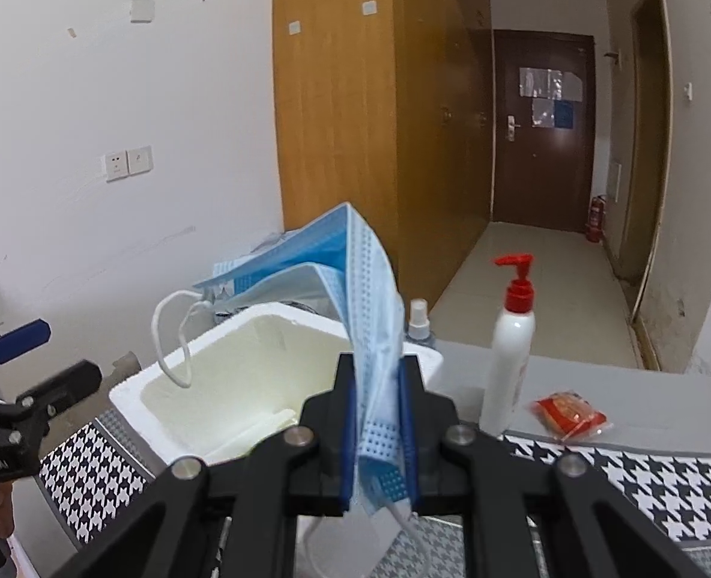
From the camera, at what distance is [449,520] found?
0.918 ft

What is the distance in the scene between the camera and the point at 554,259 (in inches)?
105.94

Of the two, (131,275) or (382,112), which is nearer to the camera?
(131,275)

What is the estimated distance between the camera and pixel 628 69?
1840mm

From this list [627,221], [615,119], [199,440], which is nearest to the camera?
[199,440]

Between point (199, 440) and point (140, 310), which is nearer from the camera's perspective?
point (199, 440)

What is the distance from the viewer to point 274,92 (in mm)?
1475

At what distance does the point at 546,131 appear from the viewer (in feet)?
9.97

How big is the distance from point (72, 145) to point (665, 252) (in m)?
2.47

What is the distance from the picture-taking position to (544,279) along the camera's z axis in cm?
240.0

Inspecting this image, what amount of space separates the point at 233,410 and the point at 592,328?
208.8 centimetres

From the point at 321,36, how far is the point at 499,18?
2.72m

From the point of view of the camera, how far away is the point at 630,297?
1.99 metres

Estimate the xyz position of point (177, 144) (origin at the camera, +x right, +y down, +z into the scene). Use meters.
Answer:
(-0.640, -0.501, 1.126)

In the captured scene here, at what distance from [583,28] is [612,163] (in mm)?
1404

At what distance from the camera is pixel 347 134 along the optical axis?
1.40 meters

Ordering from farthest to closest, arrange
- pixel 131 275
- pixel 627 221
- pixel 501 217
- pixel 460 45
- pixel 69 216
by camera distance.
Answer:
pixel 501 217 > pixel 627 221 > pixel 460 45 > pixel 131 275 > pixel 69 216

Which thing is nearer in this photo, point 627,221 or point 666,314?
point 666,314

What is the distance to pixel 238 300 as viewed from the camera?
16.6 centimetres

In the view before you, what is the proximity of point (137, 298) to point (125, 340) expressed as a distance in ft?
0.51

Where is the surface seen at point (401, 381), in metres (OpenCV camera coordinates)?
(0.013, 0.028, 0.107)

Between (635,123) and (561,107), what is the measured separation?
1.23 meters

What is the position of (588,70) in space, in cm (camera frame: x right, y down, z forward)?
(222.1, -208.6, 255.1)
